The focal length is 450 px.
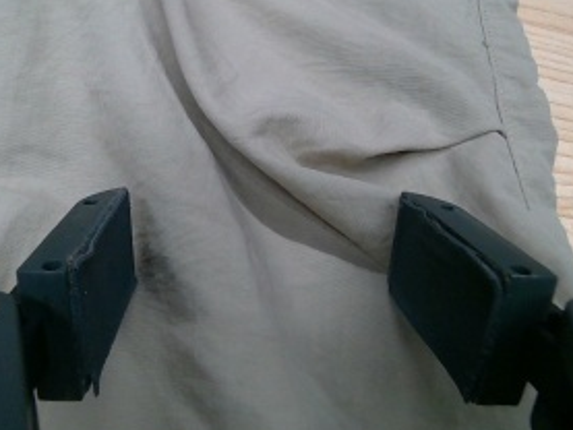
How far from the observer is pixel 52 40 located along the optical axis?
119mm

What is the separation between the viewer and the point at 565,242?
11.5 centimetres

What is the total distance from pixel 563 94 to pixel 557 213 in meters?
0.052

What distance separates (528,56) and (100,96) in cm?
12.9

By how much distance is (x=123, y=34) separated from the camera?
12.2 cm

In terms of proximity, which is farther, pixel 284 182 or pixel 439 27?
pixel 439 27

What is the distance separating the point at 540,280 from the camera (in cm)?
6.7

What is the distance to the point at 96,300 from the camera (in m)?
0.070

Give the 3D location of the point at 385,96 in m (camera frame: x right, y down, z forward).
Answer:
(0.026, -0.031, 0.122)

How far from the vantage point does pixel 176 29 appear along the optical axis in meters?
0.122

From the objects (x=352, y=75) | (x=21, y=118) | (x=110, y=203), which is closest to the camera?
(x=110, y=203)

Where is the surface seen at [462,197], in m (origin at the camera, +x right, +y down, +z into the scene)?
(0.040, -0.004, 0.109)

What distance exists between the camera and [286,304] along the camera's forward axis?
0.300ft

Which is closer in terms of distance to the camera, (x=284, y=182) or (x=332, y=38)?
(x=284, y=182)

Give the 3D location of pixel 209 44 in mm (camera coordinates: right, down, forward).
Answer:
(-22, -48, 124)

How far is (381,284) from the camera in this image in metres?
0.096

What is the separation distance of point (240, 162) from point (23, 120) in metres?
0.055

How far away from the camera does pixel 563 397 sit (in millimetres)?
64

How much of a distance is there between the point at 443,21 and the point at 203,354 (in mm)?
119

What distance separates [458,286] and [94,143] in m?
0.083

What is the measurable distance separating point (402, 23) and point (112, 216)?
104 millimetres

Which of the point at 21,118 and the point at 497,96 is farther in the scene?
the point at 497,96

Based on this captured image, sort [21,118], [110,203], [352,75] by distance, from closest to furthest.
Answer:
[110,203] → [21,118] → [352,75]
